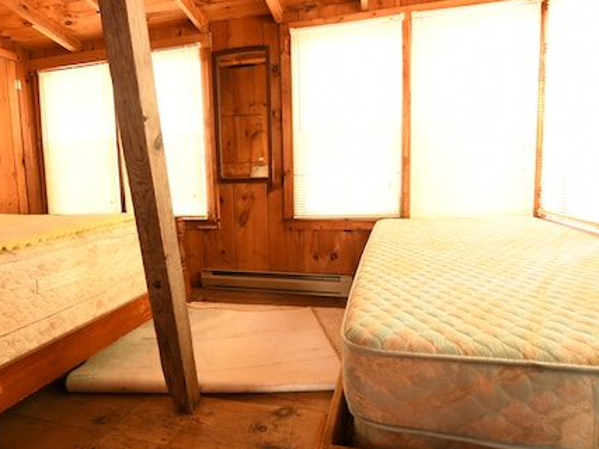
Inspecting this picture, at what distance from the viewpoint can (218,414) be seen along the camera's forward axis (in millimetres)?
1454

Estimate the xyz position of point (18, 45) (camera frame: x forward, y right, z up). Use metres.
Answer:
(3.13, -2.63, 1.68)

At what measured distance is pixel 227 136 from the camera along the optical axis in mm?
3038

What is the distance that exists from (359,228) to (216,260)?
4.20ft

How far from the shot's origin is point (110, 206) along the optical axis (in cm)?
322

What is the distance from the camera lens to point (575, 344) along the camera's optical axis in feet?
2.07

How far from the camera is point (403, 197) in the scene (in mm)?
2567

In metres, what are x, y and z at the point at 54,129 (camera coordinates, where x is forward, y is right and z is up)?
(3.27, -2.37, 0.92)

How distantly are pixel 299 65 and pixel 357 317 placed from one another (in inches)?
92.5

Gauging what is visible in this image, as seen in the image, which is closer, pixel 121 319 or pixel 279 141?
pixel 121 319

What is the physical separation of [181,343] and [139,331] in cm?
95

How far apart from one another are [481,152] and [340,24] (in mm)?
1391

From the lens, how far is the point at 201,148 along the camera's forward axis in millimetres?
2902

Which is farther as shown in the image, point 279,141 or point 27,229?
point 279,141

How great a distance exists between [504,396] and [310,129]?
91.0 inches

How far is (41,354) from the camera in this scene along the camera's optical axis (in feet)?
4.43

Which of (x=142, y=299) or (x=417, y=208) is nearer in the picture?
(x=142, y=299)

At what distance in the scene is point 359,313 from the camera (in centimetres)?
79

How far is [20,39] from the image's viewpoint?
3.06 meters

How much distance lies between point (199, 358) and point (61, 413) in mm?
604

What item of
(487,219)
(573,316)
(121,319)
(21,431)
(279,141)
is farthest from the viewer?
(279,141)

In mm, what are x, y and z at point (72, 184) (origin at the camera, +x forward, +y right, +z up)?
(3325, -2213, 399)

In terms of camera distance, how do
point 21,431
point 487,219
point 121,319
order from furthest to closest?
point 487,219, point 121,319, point 21,431
